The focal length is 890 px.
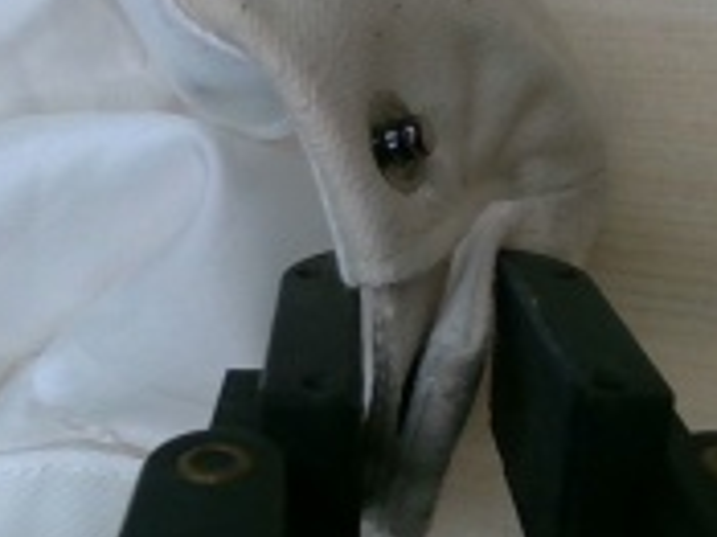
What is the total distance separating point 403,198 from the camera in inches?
3.56

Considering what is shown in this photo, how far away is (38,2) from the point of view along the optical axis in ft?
0.56

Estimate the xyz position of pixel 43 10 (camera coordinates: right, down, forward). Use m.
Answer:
(-0.061, -0.050, 0.172)

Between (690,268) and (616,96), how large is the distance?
0.104 feet

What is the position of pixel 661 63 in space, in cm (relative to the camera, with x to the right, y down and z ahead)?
(5.1, -3.5, 15.1)

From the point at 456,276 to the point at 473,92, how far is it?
0.067ft

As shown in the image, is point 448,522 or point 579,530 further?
point 448,522

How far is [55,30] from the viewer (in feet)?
0.56

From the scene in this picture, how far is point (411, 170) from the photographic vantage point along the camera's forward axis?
0.09 metres

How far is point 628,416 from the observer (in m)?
0.07

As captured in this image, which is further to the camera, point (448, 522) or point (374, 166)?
point (448, 522)

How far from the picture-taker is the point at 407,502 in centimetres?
9.4

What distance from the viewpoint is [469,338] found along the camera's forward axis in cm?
9.4

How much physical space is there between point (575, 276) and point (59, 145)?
10.2cm

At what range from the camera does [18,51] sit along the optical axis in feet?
0.57

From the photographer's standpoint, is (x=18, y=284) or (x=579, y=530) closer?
(x=579, y=530)

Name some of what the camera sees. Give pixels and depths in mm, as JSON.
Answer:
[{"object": "small metal eyelet", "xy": [399, 145], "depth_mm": 90}, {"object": "white bucket hat", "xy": [100, 186], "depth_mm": 157}]
